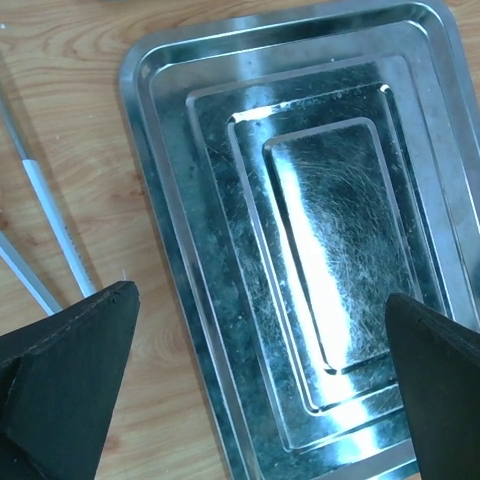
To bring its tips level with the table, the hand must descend fifteen centimetres.
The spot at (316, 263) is zero centimetres above the table.
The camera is thirty centimetres above the table.
